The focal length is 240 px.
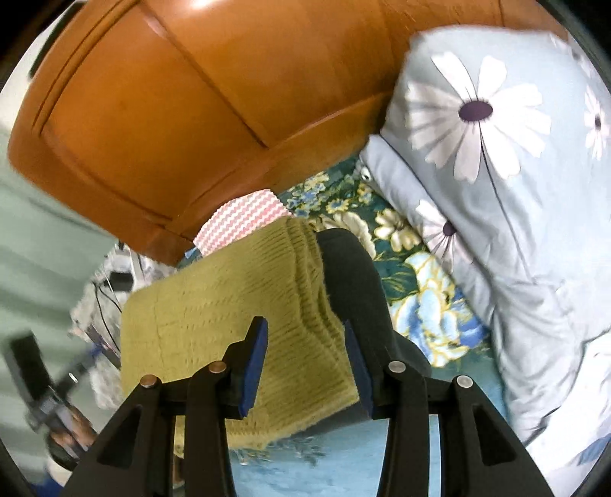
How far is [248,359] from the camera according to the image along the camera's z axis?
8.5 centimetres

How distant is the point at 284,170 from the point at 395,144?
22.0 cm

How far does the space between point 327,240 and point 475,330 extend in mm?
290

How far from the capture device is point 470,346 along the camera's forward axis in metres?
0.29

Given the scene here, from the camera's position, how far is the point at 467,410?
5.8 centimetres

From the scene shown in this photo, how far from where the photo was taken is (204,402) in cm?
5.9

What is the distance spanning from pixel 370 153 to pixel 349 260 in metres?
0.25

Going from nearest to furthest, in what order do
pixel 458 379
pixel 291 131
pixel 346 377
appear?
pixel 458 379 → pixel 346 377 → pixel 291 131

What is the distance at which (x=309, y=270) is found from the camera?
185 mm

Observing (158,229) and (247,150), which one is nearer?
(247,150)

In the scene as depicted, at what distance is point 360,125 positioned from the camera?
0.39 meters

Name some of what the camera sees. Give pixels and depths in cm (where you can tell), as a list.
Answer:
- orange wooden headboard (191, 95): 24.0 cm
- pink-and-white zigzag cloth (244, 217): 46.3 cm
- floral bedsheet (432, 314): 33.5 cm
- dark garment (355, 275): 21.1 cm
- pale blue daisy-print pillow (497, 152)
- olive-green knitted sweater (214, 306): 20.0 cm

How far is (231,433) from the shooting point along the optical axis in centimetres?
15.1

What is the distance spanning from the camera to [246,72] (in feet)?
0.77

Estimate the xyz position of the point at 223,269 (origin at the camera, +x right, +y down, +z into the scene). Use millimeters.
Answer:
(-75, 5, 212)

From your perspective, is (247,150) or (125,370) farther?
(247,150)

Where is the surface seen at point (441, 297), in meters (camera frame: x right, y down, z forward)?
(0.223, 0.053, 0.335)

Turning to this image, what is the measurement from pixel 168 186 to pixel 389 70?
441mm
